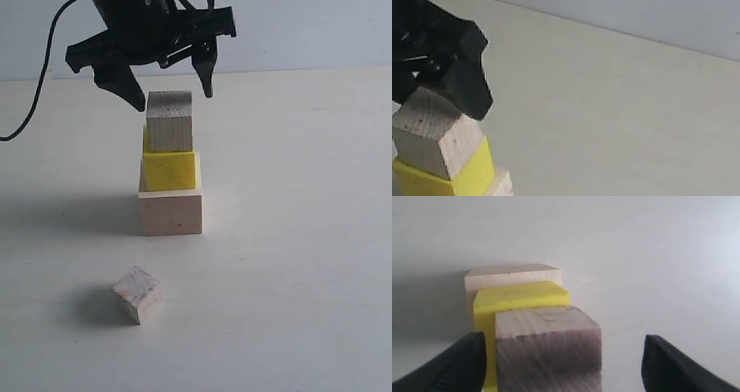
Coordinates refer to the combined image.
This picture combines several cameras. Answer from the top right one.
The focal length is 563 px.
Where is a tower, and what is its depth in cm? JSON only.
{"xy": [452, 191], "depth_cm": 46.7}
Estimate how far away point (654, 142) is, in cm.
67.0
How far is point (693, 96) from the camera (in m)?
0.717
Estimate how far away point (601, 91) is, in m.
0.727
